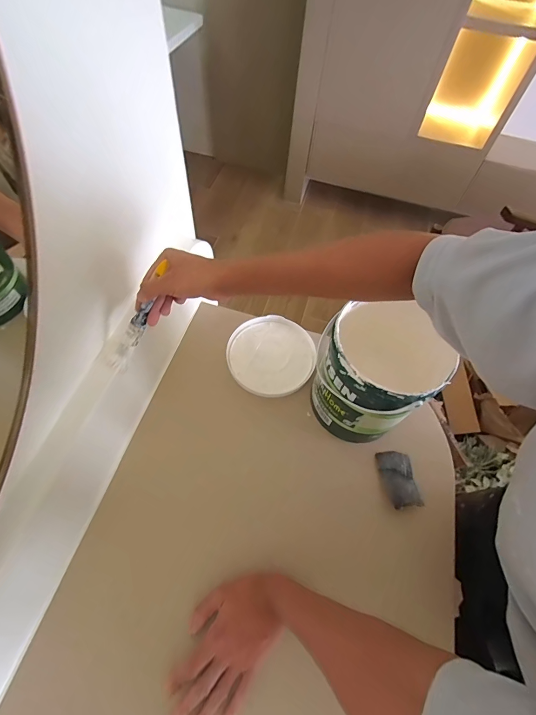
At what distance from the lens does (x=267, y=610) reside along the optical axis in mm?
460

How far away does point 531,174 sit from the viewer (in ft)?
5.748

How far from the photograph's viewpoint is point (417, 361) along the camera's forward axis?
2.379ft

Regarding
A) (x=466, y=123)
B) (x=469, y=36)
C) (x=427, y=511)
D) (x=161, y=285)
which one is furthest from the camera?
(x=466, y=123)

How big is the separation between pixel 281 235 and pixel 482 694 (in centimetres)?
218.1

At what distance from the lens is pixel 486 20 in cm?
137.7

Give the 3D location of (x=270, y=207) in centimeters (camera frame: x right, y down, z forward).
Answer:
(1.4, -89.9, 209.2)

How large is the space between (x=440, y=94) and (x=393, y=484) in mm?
2027

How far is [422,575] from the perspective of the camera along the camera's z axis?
553 mm

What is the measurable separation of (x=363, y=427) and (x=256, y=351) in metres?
0.253

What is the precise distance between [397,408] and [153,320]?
1.156 feet

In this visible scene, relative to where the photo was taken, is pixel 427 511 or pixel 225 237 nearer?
pixel 427 511

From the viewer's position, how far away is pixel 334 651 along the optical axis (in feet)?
1.048

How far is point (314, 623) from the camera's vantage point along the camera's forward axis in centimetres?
35.3

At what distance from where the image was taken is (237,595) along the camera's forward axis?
1.532ft

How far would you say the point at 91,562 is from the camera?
0.641 meters

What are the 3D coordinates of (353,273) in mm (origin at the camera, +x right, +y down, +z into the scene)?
(100, -98, 407)

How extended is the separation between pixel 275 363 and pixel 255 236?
1675mm

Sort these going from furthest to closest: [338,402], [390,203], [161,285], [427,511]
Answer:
[390,203]
[427,511]
[338,402]
[161,285]

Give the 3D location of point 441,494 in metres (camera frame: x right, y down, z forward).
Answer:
(0.300, 0.235, 0.605)

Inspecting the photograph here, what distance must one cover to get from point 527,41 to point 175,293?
1926 mm

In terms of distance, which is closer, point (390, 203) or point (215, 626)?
point (215, 626)

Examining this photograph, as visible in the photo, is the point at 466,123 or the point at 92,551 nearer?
the point at 92,551
